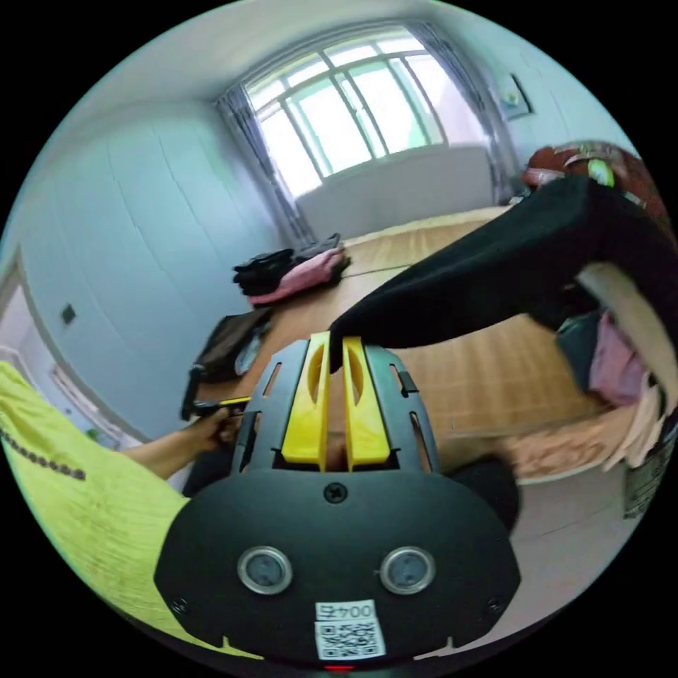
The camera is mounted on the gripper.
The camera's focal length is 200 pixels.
The camera's distance to pixel <234, 208> is greater than its distance to pixel <282, 292> by 0.72 meters.
The z-distance from the camera to pixel <217, 308> is 1.74 meters.
The picture puts pixel <320, 191> at a depth of 2.11 meters.
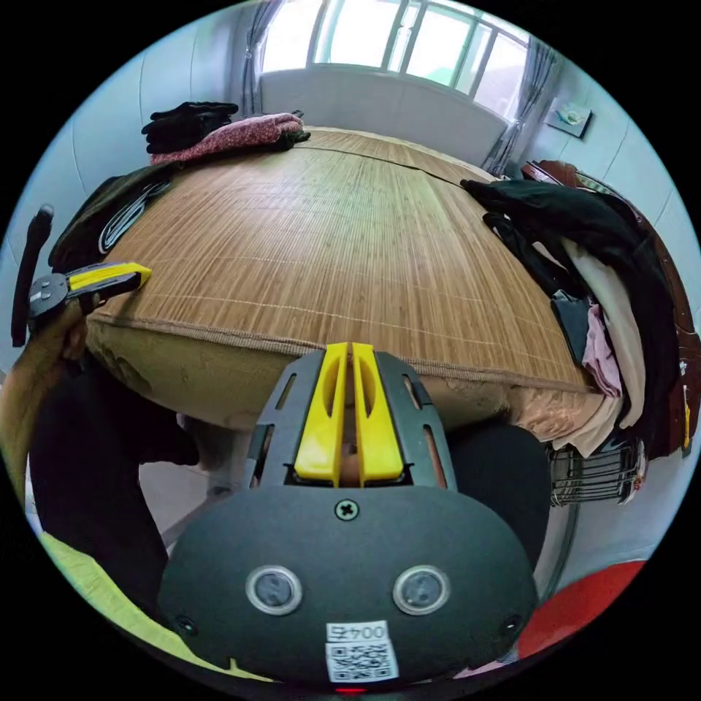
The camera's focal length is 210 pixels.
The camera's distance to pixel <527, 293> is greater than its distance to pixel <497, 401> by 0.11 meters.
The z-distance from the camera to pixel <467, 242> is 0.38 meters.
The picture puts pixel <190, 230> at a depth of 0.27 meters.
